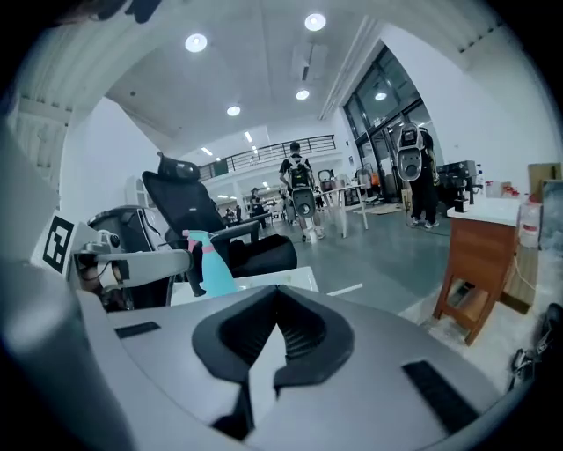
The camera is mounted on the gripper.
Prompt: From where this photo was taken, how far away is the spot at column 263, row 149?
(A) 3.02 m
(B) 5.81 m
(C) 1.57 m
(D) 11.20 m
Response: (B)

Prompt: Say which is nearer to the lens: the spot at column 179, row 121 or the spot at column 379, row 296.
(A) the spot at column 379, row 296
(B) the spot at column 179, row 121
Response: (A)

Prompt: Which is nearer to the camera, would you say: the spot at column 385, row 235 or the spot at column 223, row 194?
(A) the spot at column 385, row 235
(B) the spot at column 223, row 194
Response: (A)

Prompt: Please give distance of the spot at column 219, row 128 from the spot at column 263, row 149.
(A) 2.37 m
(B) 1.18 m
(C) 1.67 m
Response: (A)

